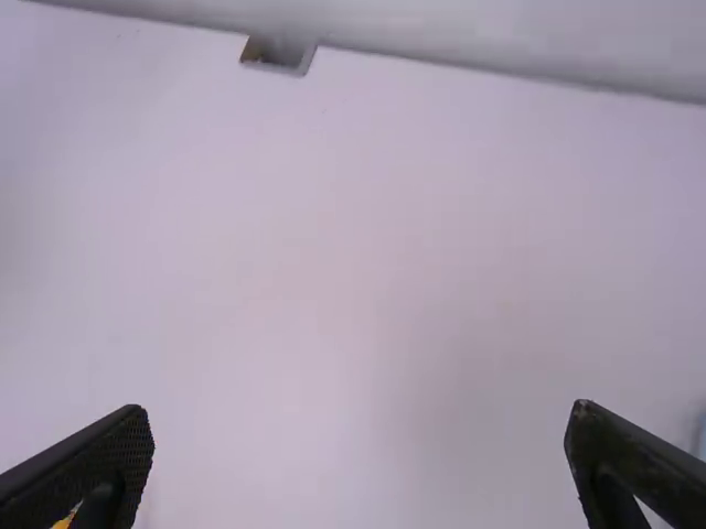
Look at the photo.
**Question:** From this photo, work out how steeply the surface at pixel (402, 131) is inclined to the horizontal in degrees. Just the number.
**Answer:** 0

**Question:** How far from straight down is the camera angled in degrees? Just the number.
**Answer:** 18

